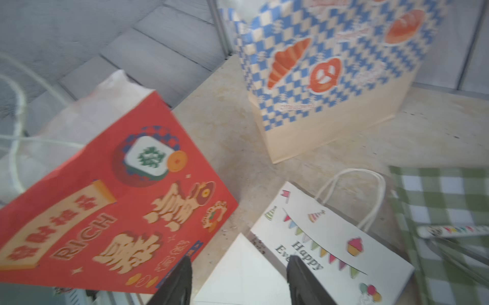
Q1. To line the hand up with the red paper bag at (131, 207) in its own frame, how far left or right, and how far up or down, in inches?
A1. 4.8 inches left and 1.4 inches down.

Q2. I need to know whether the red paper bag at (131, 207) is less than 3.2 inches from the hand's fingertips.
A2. No.

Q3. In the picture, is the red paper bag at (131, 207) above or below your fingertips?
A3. Above.

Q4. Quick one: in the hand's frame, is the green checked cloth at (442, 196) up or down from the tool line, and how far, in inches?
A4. 2.7 inches down.

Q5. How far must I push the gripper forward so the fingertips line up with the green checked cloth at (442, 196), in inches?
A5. 5.8 inches.

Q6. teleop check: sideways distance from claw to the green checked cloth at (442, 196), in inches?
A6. 11.8 inches right.

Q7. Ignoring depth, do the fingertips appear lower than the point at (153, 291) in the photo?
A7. No.

